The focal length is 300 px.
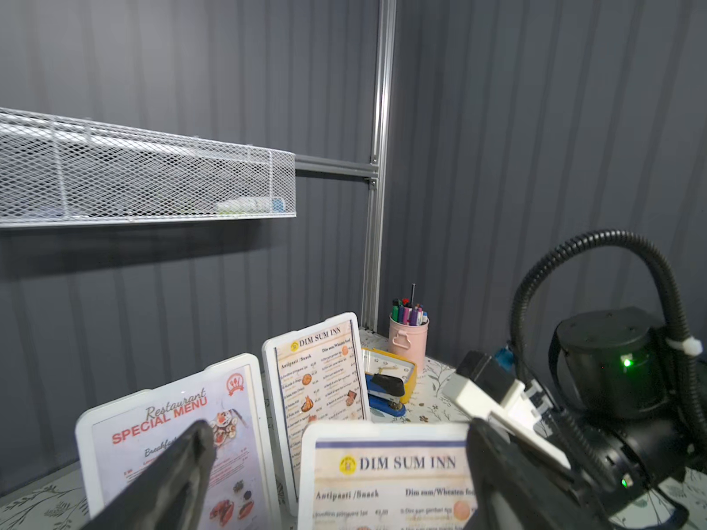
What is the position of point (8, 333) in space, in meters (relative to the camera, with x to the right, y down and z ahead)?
(-0.459, 0.085, 0.366)

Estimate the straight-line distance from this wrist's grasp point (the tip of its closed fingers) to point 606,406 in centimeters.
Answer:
25.7

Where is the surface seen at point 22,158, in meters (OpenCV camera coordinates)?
(-0.323, -0.097, 0.269)

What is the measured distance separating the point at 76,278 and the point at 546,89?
2.898 ft

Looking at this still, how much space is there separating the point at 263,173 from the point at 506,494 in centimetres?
48.5

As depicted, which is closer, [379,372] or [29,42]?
[29,42]

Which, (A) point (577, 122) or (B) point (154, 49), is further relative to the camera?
(A) point (577, 122)

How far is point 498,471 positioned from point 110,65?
58.7 cm

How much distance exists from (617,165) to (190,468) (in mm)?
742

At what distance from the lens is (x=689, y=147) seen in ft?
1.66

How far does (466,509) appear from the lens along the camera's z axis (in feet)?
0.79

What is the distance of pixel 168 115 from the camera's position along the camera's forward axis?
18.23 inches

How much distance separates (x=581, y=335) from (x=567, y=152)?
492mm

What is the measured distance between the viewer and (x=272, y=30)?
573 mm

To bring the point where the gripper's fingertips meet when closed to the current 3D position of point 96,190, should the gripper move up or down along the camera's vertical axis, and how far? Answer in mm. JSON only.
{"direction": "up", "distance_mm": 130}

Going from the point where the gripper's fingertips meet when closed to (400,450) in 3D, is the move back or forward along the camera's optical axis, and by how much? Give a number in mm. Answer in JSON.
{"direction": "forward", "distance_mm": 147}

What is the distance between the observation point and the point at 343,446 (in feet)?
0.77

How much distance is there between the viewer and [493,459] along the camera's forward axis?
8.0 centimetres

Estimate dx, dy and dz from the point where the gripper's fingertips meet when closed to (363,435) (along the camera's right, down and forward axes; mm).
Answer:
(13, 78, 145)

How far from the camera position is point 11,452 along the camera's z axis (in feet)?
1.27

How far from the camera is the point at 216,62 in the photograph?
50.5cm

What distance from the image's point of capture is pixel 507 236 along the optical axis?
0.70 m

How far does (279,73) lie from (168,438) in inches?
24.35

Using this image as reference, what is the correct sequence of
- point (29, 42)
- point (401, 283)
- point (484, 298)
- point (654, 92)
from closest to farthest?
point (29, 42) → point (654, 92) → point (484, 298) → point (401, 283)

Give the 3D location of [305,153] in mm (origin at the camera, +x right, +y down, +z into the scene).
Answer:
(-114, -246, 688)

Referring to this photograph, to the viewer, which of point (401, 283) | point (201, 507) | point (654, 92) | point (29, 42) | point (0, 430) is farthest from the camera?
point (401, 283)

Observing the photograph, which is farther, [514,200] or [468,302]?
[468,302]
